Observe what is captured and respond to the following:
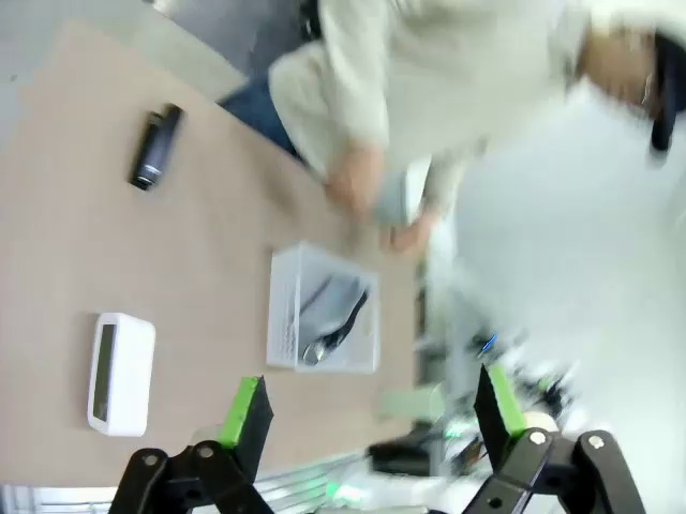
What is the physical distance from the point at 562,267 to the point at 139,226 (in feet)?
10.566

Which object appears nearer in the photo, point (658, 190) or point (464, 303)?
point (464, 303)

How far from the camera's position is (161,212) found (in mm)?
500

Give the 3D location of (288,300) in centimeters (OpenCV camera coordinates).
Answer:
(-9.1, 6.3, 64.7)

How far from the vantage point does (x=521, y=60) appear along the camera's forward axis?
22.89 inches

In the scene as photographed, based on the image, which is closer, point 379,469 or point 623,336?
point 379,469

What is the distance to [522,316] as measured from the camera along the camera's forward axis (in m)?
2.973

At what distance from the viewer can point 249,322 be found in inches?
24.57

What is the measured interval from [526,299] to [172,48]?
9.982 ft

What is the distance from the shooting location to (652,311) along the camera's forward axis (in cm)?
242.5

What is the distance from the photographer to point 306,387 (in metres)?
0.730

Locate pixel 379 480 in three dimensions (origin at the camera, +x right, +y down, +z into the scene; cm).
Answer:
(10.5, 61.9, 98.6)

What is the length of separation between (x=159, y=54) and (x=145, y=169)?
1.301 meters

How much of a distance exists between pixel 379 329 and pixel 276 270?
0.442 m

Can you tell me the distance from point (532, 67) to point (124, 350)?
76.6 centimetres

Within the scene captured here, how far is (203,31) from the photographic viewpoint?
63.22 inches

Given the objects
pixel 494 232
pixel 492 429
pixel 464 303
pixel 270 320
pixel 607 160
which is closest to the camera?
pixel 492 429

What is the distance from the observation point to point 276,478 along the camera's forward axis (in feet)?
2.639

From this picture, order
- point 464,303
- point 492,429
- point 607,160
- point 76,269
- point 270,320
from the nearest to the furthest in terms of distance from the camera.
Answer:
point 492,429 → point 76,269 → point 270,320 → point 464,303 → point 607,160

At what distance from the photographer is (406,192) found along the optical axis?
4.156ft

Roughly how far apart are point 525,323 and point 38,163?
3.254 meters

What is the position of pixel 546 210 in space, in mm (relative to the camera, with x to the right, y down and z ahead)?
(1746, -452, 3020)

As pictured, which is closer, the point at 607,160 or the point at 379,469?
the point at 379,469
